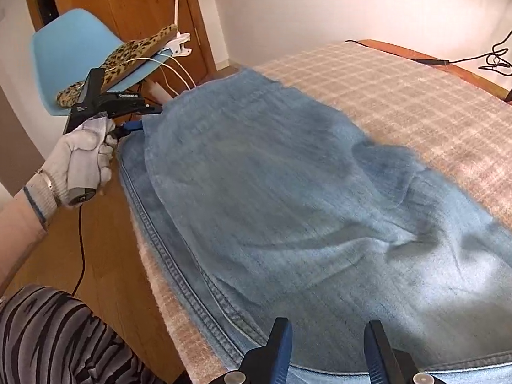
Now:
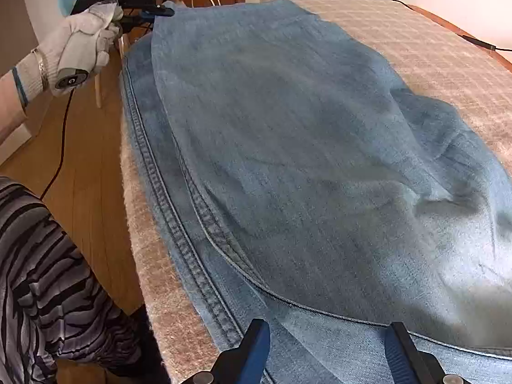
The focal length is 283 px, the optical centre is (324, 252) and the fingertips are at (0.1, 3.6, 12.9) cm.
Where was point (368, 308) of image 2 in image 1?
[359, 346]
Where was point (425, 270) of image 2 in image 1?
[399, 306]
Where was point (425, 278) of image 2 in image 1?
[400, 312]
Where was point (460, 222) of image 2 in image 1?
[424, 258]
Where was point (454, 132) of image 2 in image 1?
[410, 176]
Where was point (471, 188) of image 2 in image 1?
[431, 224]
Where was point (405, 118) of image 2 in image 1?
[367, 174]
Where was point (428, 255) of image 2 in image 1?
[401, 292]
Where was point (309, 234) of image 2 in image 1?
[303, 297]
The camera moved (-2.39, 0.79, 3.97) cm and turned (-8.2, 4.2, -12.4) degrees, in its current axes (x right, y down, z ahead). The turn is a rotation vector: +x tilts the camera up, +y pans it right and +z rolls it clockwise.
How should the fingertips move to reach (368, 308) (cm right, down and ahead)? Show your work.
Same point in image 1: (359, 346)
Lens distortion: small
With the camera's turn undone = (359, 346) rotated by (8.2, -4.2, 12.4) degrees = (321, 306)
Disparity in x = 321 - 368 = -47 px
Pixels from centre = 321 - 324 = -3 px
Depth = (focal length * move right - pixels from centre * move ahead) / disparity = (283 * (-2.39) - (-3) * 3.97) / (-47) = (-676.37 - (-11.91)) / (-47) = -664.46 / (-47) = 14.1 cm
Right of the camera = (x - centre x) * depth / focal length = (368 - 324) * 14.1 / 283 = 2.2 cm
Down from the camera = (y - centre y) * depth / focal length = (308 - 252) * 14.1 / 283 = 2.8 cm
Offset = (right, down, depth) - fingertips = (2.2, 2.8, 14.1) - (0.1, 3.6, 12.9) = (2.1, -0.8, 1.2) cm
Between the fingers? maybe
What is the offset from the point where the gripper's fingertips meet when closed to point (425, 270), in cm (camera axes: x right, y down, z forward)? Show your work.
Same point in image 1: (399, 306)
Lens distortion: small
With the camera's turn undone = (399, 306) rotated by (8.2, -4.2, 12.4) degrees = (368, 277)
Disparity in x = 368 - 425 = -57 px
Pixels from centre = 368 - 324 = 44 px
Depth = (focal length * move right - pixels from centre * move ahead) / disparity = (283 * (-2.39) - 44 * 3.97) / (-57) = (-676.37 - 174.68) / (-57) = -851.05 / (-57) = 14.9 cm
Right of the camera ≈ 5.5 cm
Down from the camera ≈ 1.0 cm
Offset = (right, down, depth) - fingertips = (5.5, 1.0, 14.9) - (0.1, 3.6, 12.9) = (5.4, -2.6, 2.0) cm
Between the fingers? no
